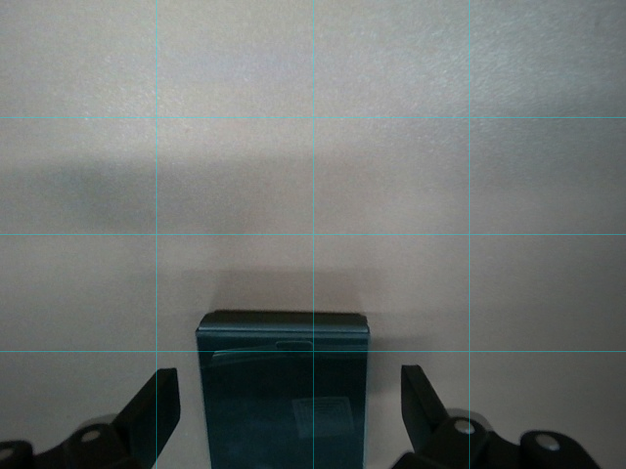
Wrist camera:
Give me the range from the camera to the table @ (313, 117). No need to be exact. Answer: I'd estimate 146 mm.
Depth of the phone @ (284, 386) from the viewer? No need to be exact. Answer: Roughly 159 mm.
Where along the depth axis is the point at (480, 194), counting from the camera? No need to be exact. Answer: It's about 151 mm away.
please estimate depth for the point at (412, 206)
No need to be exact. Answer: Somewhere near 154 mm.
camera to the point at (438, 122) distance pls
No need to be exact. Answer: Close to 145 mm.
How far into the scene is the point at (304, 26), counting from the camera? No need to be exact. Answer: The depth is 138 mm.
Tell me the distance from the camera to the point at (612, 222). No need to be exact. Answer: The depth is 152 mm.
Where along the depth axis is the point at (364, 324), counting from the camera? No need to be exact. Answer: That's 158 mm.
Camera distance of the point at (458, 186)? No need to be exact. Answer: Maybe 151 mm.
